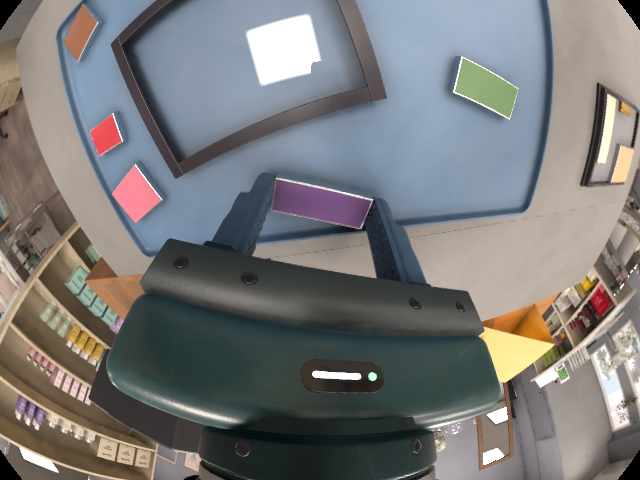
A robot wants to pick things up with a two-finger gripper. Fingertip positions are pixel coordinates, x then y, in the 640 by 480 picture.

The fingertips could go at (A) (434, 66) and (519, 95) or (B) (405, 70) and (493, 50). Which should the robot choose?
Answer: A

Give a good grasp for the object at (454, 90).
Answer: [[473, 120], [489, 56]]

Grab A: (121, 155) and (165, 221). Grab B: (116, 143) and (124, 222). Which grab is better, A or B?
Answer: A

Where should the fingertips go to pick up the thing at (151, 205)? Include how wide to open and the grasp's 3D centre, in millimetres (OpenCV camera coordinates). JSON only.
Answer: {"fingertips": [[118, 166], [158, 219]], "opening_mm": 61, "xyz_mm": [-154, -39, 150]}

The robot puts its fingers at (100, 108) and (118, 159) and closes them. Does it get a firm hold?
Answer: Yes

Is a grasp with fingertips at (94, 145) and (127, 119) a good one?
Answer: Yes

